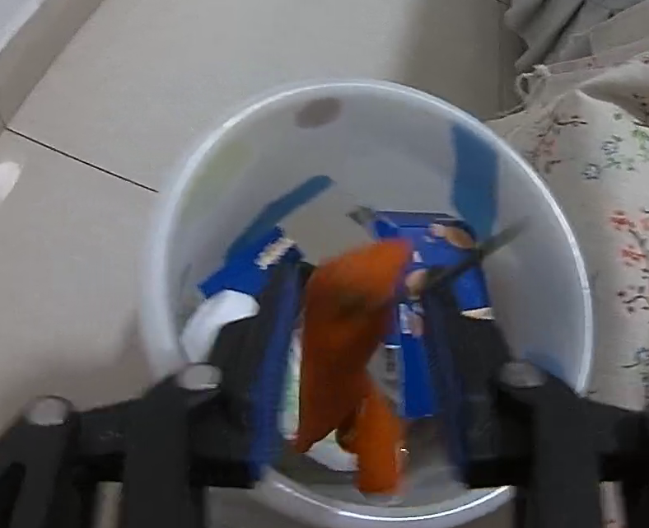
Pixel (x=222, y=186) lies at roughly 8.4 inches from the camera.
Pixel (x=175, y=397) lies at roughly 3.2 inches from the camera.
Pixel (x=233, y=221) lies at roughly 10.5 inches from the camera.
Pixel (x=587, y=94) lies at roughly 9.7 inches from the camera.
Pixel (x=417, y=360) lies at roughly 7.9 inches from the camera.
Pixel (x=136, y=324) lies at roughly 17.7 inches from the camera.
